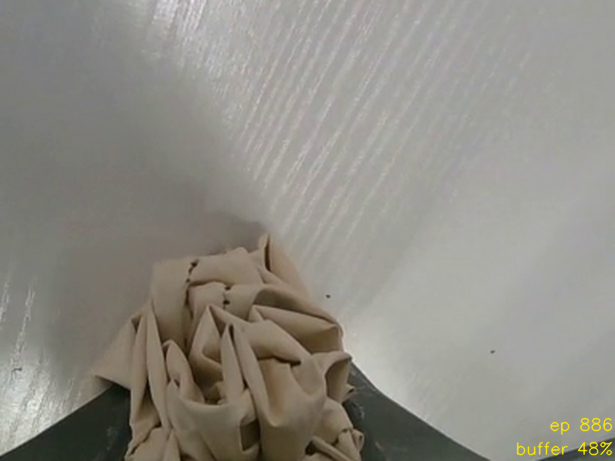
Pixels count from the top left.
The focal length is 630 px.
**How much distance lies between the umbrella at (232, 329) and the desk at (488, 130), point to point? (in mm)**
84

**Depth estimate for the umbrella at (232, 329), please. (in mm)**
105

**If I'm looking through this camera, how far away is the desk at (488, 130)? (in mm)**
153

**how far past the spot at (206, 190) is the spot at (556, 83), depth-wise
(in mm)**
33

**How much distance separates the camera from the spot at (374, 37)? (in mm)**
119

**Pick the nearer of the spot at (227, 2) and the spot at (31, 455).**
spot at (31, 455)

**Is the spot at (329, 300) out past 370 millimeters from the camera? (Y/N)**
N

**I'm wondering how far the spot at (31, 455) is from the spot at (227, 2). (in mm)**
73

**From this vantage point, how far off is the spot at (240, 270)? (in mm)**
118

